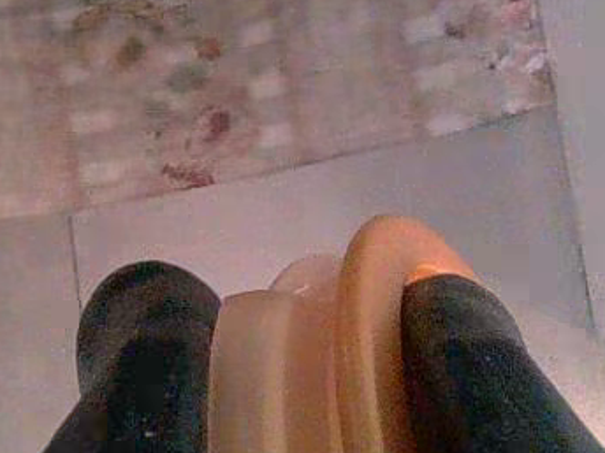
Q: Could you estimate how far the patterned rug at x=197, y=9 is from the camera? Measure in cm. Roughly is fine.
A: Estimated at 69 centimeters.
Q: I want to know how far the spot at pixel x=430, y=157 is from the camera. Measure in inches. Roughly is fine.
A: 27 inches from the camera.
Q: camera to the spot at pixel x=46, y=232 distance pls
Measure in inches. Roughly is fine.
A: Depth: 26 inches.
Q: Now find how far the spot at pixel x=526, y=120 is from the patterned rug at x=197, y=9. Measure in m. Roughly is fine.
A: About 0.33 meters apart.
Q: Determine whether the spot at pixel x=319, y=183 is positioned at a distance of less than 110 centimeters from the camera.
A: Yes
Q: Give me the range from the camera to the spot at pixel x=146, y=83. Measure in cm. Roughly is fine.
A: Estimated at 68 centimeters.
